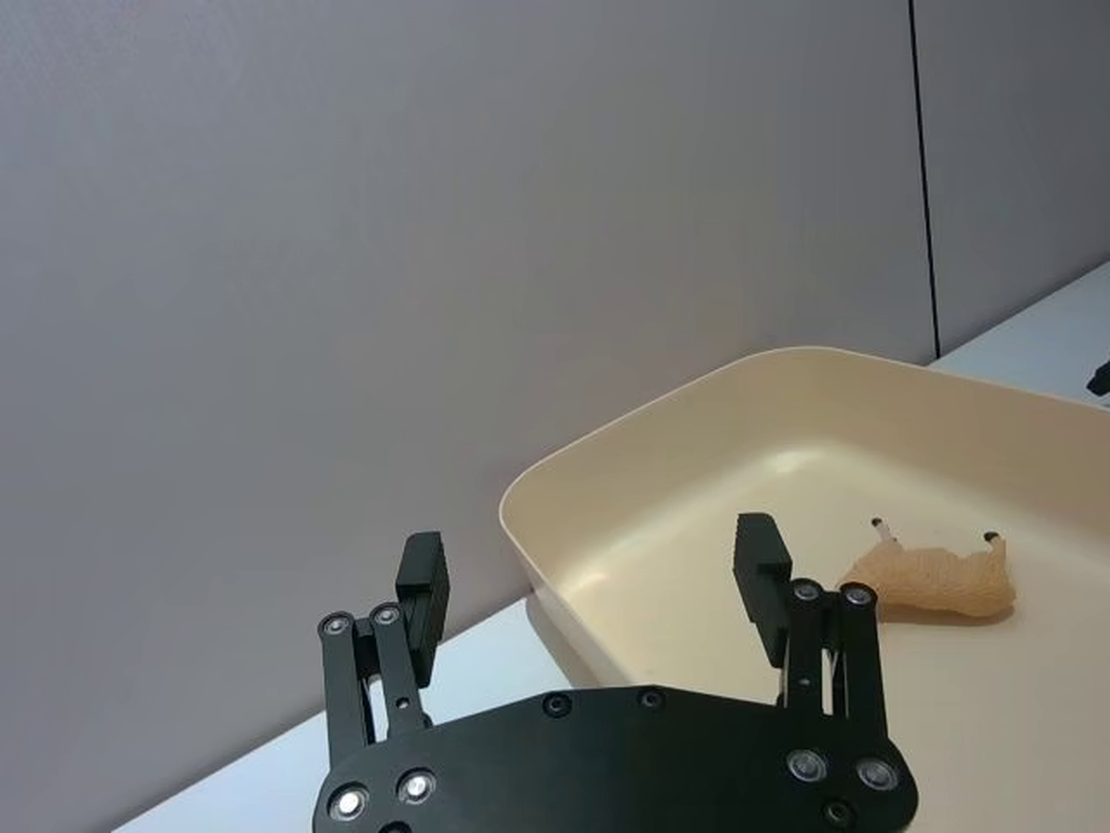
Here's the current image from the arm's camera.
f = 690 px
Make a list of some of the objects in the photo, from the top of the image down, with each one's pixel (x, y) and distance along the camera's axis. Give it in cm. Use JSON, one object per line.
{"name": "beige plastic bin", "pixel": [623, 535], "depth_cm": 42.6}
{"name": "black plastic part", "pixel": [762, 559], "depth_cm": 15.6}
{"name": "black plastic part", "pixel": [422, 582], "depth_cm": 15.3}
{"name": "orange toy animal", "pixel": [975, 585], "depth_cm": 30.3}

